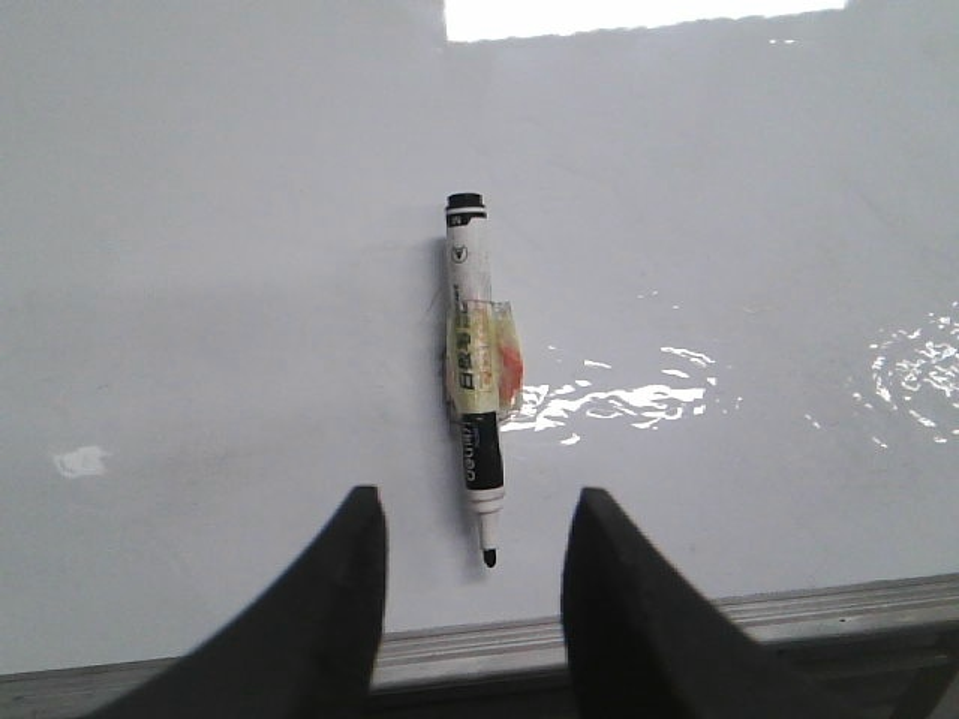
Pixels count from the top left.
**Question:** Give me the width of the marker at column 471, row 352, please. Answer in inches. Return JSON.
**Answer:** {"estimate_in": 0.7}

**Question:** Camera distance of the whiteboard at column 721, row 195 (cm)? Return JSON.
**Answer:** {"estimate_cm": 29.9}

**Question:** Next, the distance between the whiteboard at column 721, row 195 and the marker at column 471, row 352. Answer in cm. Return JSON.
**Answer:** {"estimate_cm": 12.4}

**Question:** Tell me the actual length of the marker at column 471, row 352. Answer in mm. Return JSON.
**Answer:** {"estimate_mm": 132}

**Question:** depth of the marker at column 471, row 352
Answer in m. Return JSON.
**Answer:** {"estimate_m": 0.263}

